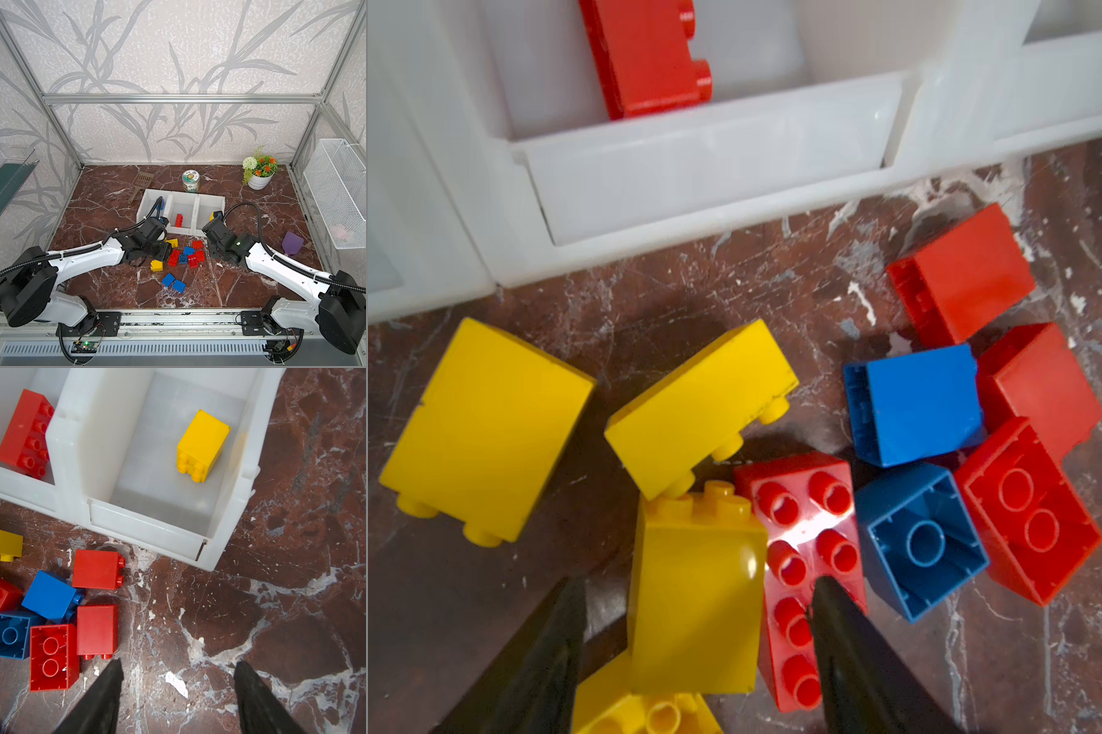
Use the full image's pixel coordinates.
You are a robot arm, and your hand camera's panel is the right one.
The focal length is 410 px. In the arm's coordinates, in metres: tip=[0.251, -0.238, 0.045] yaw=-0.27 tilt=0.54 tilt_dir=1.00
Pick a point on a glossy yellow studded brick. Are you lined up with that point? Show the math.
Glossy yellow studded brick: pixel (695, 626)
Spot straight below the gripper: (687, 584)
Offset right in the image ≈ 0.002 m
Offset up in the image ≈ -0.010 m
Image right, in the arm's axes = (cos(yaw), sin(yaw)) = (cos(-0.27), sin(-0.27)) = (0.964, -0.267)
Image up, in the arm's axes = (-sin(yaw), cos(yaw)) = (0.267, 0.964)
Move = offset right × image right + offset up × image up = 0.002 × (0.964, -0.267) + (-0.010) × (0.267, 0.964) = (-0.001, -0.010) m
New position = tip + move = (0.251, -0.238) + (-0.001, -0.010) = (0.250, -0.248) m
Distance to move = √((-0.001)² + (-0.010)²) = 0.010 m
Lined up (within 0.02 m)? 0.010 < 0.02, so yes
